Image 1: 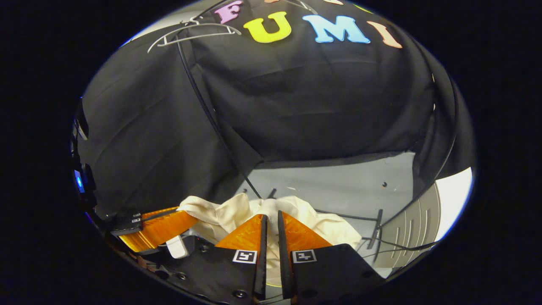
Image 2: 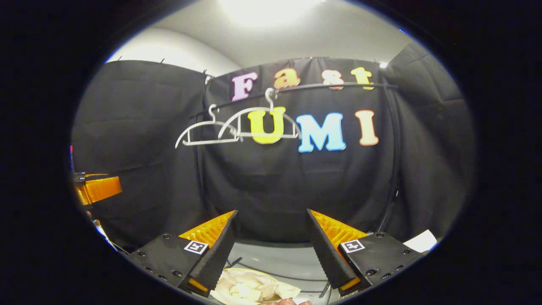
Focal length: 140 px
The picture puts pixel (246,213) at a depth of 1118 mm.
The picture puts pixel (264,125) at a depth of 1067 mm.
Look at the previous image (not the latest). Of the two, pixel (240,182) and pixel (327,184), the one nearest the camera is pixel (327,184).
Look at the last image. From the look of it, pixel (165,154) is 946 mm from the camera.
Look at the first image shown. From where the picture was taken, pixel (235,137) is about 1141 mm away.
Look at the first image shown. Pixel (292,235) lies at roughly 93 mm from the camera.
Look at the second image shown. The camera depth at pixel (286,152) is 1018 mm.
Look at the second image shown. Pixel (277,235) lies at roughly 1054 mm from the camera.
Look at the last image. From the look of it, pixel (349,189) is 894 mm from the camera.
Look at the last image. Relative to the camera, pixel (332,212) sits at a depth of 940 mm.
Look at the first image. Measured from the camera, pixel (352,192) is 726 mm away.
